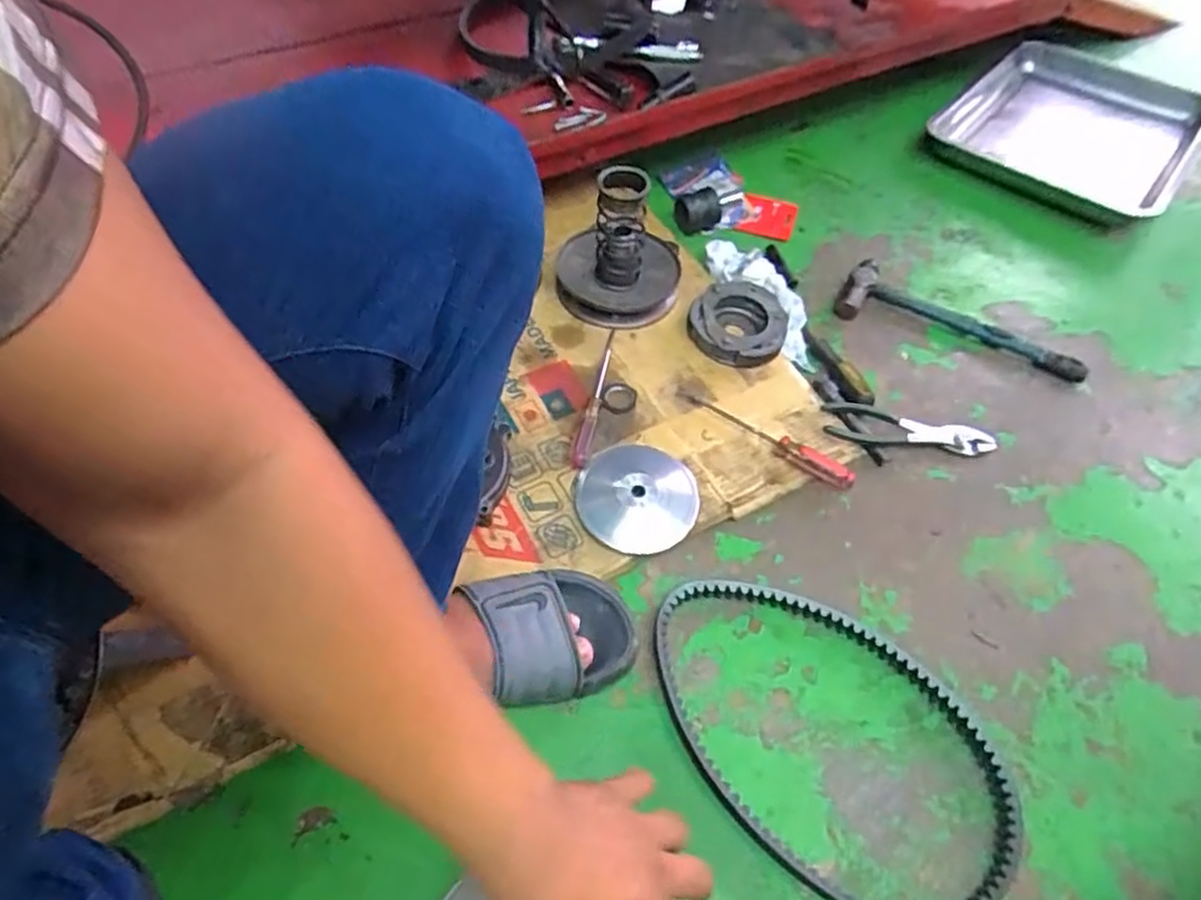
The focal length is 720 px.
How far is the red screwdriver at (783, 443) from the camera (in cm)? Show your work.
Opposite edges: (689, 394), (852, 484)
Real span parallel to the image plane: about 20.4 cm
Span in pixels = sqrt((852 - 689)^2 + (484 - 394)^2) = 186 px
Depth = focal length * real span / span in pixels = 720 * 20.4 / 186 = 79.0 cm
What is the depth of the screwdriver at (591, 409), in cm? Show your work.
Opposite edges: (614, 330), (574, 469)
Real span parallel to the image plane: about 16.2 cm
Span in pixels = sqrt((614 - 574)^2 + (469 - 330)^2) = 145 px
Depth = focal length * real span / span in pixels = 720 * 16.2 / 145 = 80.4 cm
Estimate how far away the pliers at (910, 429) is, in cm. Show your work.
Opposite edges: (821, 409), (997, 445)
Real span parallel to the image plane: about 20.2 cm
Span in pixels = sqrt((997 - 821)^2 + (445 - 409)^2) = 180 px
Depth = focal length * real span / span in pixels = 720 * 20.2 / 180 = 80.8 cm
